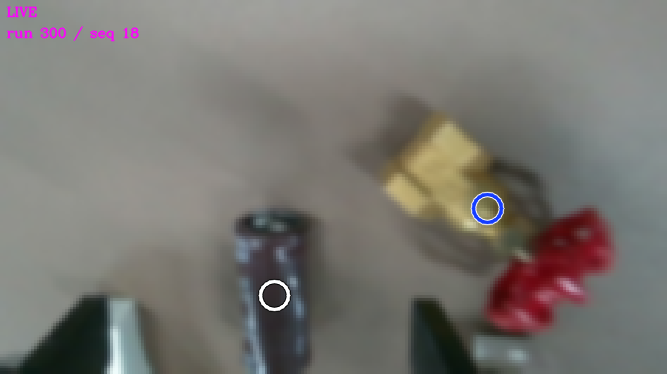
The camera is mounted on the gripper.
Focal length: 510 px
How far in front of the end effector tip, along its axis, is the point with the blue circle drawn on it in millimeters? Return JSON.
{"value_mm": 18}
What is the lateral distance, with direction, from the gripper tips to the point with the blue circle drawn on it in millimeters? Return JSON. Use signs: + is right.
{"right_mm": 78}
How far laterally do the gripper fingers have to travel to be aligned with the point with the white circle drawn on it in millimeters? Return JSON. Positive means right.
{"right_mm": 3}
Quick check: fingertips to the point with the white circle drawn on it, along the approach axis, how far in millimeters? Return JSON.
{"value_mm": 32}
